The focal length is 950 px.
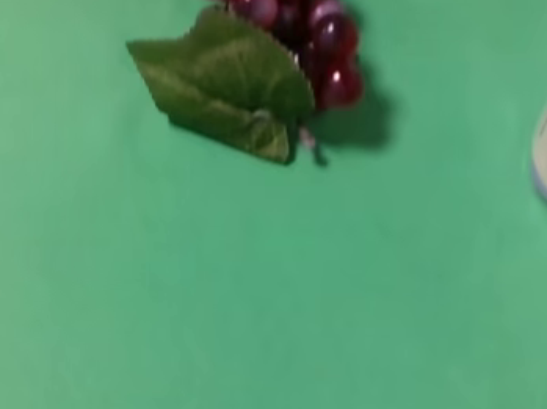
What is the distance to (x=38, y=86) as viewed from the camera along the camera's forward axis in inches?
14.82

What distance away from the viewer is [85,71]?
0.38 m

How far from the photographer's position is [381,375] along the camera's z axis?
12.33 inches

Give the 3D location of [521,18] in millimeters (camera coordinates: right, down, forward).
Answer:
(104, -78, 399)

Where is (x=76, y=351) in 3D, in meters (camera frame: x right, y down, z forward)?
(-0.065, 0.048, 0.316)

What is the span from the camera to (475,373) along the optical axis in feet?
1.03

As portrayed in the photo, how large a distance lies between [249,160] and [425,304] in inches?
3.39

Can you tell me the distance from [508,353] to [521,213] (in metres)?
0.06

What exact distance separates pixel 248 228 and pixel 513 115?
0.379 ft

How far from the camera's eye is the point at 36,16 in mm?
396

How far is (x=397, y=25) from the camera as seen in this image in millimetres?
396

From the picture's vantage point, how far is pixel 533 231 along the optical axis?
0.34 m

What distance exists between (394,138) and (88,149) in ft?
0.38

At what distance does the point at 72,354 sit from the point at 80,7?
0.15 m

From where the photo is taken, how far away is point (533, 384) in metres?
0.31

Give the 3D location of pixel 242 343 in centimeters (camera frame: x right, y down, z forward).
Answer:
(-1.0, 4.7, 31.8)

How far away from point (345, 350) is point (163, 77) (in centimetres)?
12.0

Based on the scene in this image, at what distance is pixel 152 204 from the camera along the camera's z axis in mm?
348
